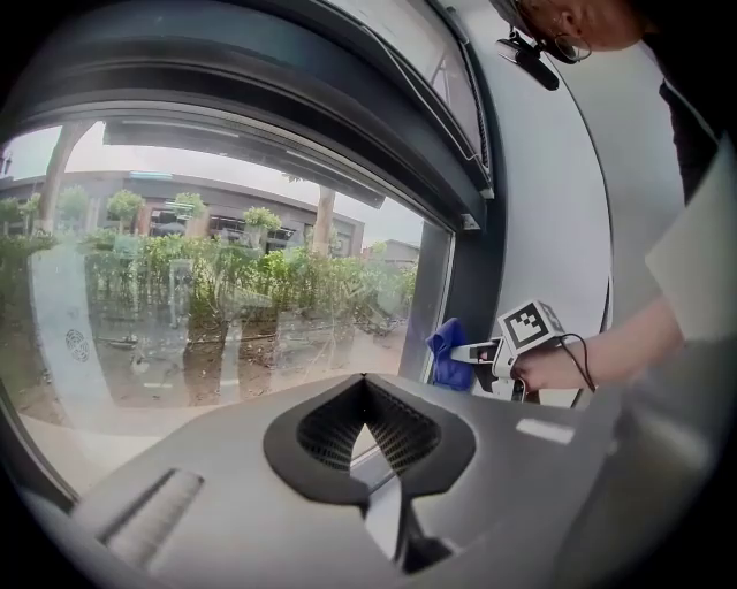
sensor-to-spot at pixel 386,423 distance (meters): 0.08
farther object (the spot at pixel 487,217 | the spot at pixel 479,374): spot at pixel 487,217
the spot at pixel 349,137 depth (meters): 0.14
lens-to-spot at pixel 423,165 distance (meters): 0.17
the spot at pixel 443,376 to the spot at pixel 412,163 depth separation (meters): 0.15
